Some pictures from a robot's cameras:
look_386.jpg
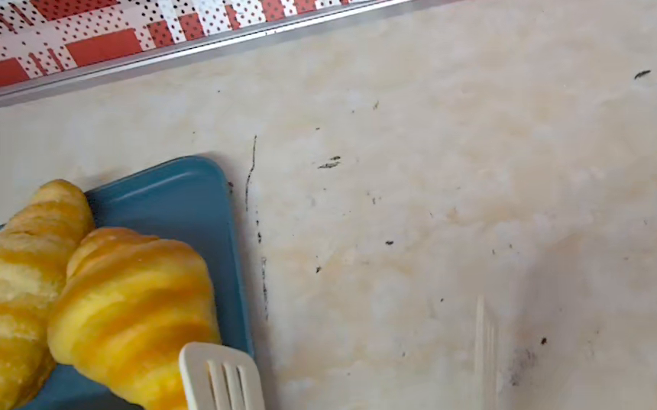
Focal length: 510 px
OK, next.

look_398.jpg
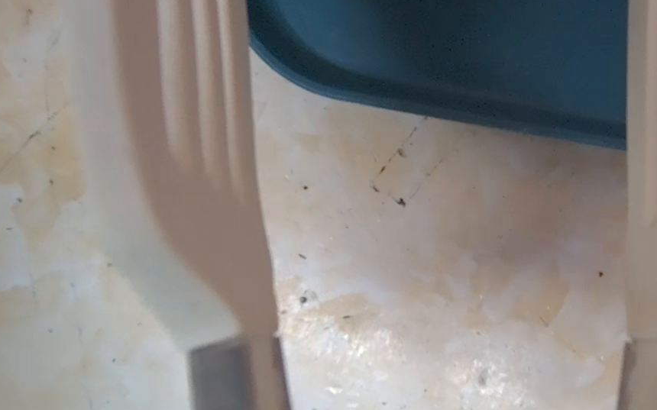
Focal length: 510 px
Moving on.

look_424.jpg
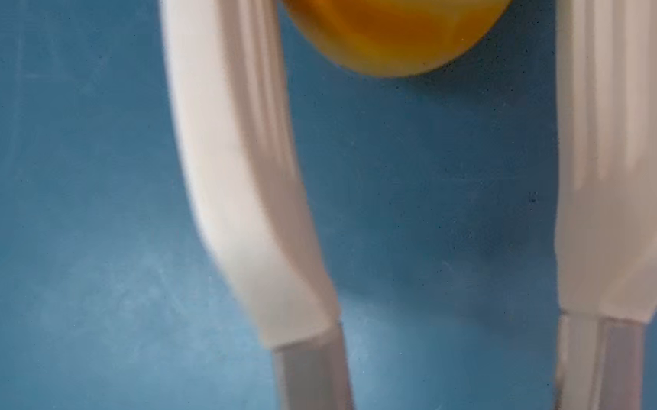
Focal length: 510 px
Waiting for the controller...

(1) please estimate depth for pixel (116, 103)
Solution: Looks like 12.9 centimeters.
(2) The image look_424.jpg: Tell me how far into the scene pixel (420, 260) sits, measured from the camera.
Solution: Roughly 13.1 centimeters from the viewpoint.
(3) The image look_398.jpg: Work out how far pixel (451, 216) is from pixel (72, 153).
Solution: 11.1 centimeters or so.
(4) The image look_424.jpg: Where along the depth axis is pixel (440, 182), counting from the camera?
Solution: It's about 12.6 centimeters away.
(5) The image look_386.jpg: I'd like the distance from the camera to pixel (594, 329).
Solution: Approximately 25.1 centimeters.
